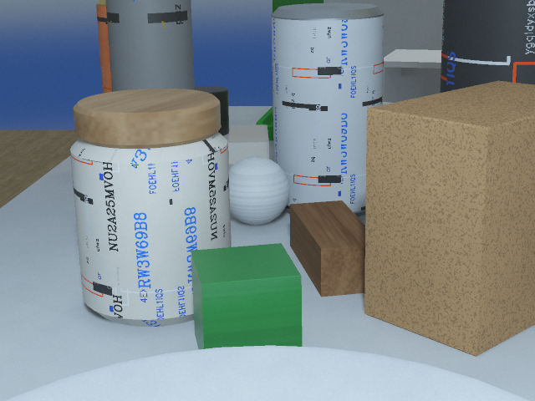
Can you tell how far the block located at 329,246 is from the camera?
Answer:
0.409 m
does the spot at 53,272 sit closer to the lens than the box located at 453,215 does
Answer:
no
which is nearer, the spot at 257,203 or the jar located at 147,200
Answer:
the jar located at 147,200
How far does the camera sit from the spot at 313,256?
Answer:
0.424 m
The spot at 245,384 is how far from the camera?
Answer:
0.300 m
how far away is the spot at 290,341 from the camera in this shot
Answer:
0.342 m
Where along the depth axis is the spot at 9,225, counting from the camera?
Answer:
0.526 m
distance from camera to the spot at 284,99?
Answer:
0.513 m
